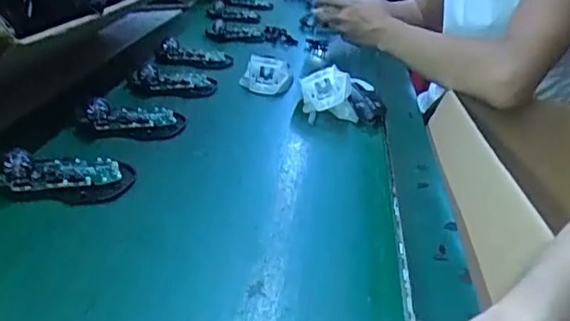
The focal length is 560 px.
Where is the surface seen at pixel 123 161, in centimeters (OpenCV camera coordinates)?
(-14.7, 0.1, 51.3)

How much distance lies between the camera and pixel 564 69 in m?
0.878

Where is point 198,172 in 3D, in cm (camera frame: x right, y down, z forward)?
(-8.1, 1.1, 52.8)

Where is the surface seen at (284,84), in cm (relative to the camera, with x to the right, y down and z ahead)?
(-0.1, -10.2, 75.0)

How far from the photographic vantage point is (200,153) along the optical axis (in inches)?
22.32

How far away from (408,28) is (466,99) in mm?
129

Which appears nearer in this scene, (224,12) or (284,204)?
(284,204)

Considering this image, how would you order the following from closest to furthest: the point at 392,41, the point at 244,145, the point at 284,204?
the point at 284,204, the point at 244,145, the point at 392,41

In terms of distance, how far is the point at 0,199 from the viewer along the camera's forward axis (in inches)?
17.35

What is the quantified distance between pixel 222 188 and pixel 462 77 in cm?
35.2

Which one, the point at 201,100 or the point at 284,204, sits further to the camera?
the point at 201,100

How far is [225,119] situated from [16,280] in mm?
301

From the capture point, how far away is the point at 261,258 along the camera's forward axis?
429mm

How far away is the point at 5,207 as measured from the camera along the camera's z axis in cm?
43.9

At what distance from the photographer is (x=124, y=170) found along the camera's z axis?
502mm

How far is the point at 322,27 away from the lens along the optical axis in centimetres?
97.7

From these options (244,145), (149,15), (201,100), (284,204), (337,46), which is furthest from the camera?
(149,15)

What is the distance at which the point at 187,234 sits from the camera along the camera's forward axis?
443 mm

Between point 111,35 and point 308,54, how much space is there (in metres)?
0.330

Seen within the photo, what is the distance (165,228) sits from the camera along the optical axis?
17.36 inches

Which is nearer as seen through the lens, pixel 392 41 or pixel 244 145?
pixel 244 145

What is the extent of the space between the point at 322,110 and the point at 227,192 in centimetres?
22.3

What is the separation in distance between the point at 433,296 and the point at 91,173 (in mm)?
297
